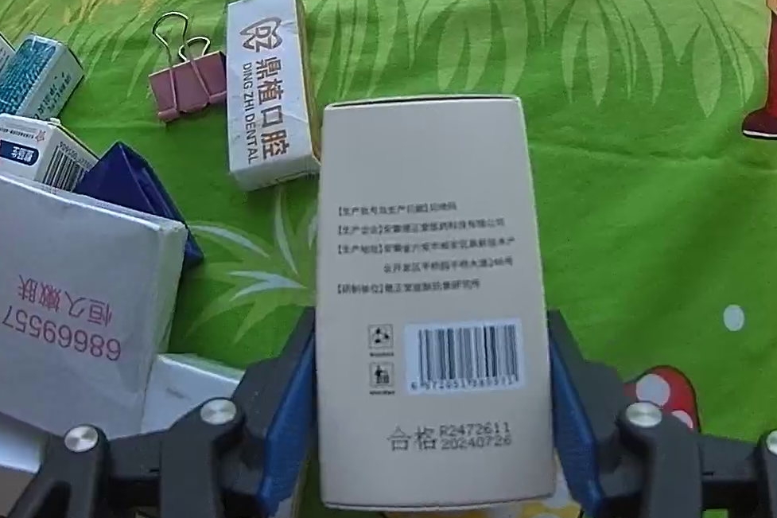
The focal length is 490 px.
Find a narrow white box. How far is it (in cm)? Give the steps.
Location: (433, 348)
Edges: (317, 308), (543, 299)
Size in pixels = √((543 − 317)² + (308 − 299)²) = 226 px
Actual size ≈ 4.9 cm
Distance from the camera = focal length × actual size / size in pixels = 490 × 4.9 / 226 = 10.6 cm
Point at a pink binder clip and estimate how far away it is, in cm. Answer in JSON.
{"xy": [194, 82], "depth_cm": 17.3}
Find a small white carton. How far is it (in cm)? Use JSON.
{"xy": [273, 146], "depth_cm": 15.4}
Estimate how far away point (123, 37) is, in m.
0.20
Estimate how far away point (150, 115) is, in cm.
17.8
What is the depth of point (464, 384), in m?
0.10
